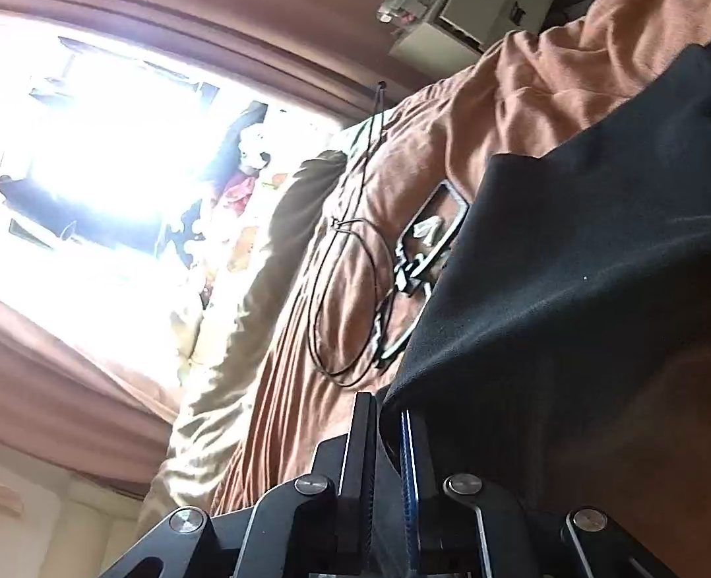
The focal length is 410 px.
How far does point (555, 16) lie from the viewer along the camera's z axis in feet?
3.676

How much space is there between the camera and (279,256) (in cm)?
104.5

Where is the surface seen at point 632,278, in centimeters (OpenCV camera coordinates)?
(8.1, -0.4, 10.3)

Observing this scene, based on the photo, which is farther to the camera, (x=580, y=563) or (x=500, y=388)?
(x=500, y=388)

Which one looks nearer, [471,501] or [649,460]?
[471,501]

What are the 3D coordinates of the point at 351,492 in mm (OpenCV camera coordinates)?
(-1, 42, 80)

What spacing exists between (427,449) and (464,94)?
0.360 meters

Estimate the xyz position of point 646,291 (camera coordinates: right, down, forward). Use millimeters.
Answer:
(88, 0, 104)

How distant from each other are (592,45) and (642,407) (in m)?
0.279

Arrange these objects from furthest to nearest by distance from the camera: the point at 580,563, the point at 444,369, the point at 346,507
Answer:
the point at 444,369
the point at 346,507
the point at 580,563

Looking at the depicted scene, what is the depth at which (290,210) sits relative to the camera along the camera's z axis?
102.8 centimetres

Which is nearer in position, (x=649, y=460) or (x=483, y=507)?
(x=483, y=507)

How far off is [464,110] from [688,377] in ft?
1.052

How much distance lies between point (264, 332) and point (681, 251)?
1.054m

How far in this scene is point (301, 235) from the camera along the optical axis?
1.037m

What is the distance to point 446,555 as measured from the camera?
6.4cm

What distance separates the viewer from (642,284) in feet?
0.339

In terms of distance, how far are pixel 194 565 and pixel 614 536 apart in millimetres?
74

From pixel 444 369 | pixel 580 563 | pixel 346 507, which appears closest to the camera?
pixel 580 563

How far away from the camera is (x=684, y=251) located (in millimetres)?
97

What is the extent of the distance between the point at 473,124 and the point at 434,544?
0.360 m

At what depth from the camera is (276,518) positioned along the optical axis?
66 millimetres

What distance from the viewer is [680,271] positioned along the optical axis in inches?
3.90
